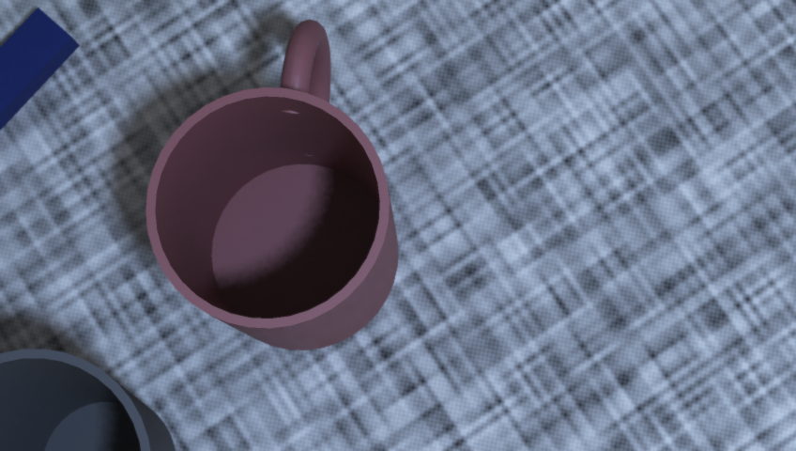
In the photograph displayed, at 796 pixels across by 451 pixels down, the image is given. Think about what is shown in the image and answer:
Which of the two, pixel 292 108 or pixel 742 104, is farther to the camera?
pixel 742 104

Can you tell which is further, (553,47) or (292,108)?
(553,47)

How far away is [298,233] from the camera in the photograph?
521 millimetres

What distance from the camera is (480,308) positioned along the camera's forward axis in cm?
51.8

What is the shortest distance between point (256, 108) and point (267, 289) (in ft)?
0.349

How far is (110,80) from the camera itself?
1.760 ft

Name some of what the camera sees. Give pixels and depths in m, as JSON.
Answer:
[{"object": "mug", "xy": [277, 209], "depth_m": 0.522}]

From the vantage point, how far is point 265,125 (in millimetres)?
456

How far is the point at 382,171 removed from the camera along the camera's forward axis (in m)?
0.414

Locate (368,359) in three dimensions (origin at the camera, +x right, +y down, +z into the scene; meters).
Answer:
(-0.012, 0.053, 0.516)

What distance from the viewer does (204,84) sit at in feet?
1.756

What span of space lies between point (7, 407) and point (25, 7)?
175 mm

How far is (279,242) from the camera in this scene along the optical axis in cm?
52.0

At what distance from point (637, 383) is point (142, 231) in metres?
0.206

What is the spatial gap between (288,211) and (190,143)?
99mm

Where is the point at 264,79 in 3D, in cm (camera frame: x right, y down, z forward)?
(-5.5, -6.0, 53.5)

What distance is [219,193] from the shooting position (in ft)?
1.644
